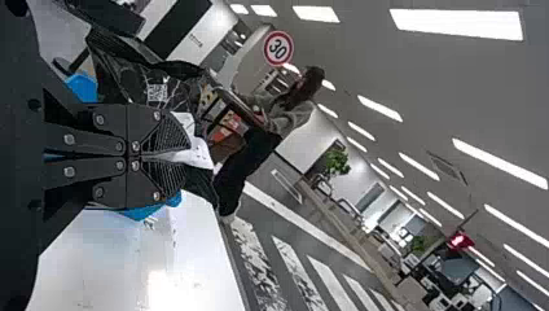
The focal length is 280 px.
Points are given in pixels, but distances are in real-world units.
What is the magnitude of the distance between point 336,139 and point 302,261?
15.509ft

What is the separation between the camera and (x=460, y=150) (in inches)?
175.51

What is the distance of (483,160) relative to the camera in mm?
4001

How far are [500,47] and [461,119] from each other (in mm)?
1574

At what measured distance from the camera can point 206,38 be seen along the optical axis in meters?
6.286

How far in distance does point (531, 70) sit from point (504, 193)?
3127mm

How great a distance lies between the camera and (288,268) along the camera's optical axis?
9.349 ft

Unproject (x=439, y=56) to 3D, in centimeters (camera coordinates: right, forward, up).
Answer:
(167.5, 291.1, 102.2)

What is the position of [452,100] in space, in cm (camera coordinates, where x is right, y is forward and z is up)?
(211.9, 341.0, 65.8)

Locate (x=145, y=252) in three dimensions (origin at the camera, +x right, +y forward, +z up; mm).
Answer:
(-206, 432, -151)

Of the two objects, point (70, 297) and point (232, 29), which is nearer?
point (70, 297)

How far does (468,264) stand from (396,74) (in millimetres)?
7415

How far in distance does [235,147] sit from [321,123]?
17.868 feet

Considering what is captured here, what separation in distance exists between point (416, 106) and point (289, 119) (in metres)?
2.917

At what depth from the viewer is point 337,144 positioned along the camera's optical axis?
299.17 inches

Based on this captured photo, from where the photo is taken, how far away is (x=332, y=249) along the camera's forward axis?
502.6 centimetres

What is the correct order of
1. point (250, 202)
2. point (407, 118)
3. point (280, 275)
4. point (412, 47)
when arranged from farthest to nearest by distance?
point (407, 118)
point (250, 202)
point (412, 47)
point (280, 275)

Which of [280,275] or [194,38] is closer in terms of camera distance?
[280,275]

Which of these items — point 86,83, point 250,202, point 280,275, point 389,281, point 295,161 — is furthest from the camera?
point 295,161

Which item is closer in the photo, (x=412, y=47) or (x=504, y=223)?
(x=412, y=47)

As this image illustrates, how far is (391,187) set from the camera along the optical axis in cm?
790.4

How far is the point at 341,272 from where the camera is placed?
13.694 feet

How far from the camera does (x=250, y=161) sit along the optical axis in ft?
6.855
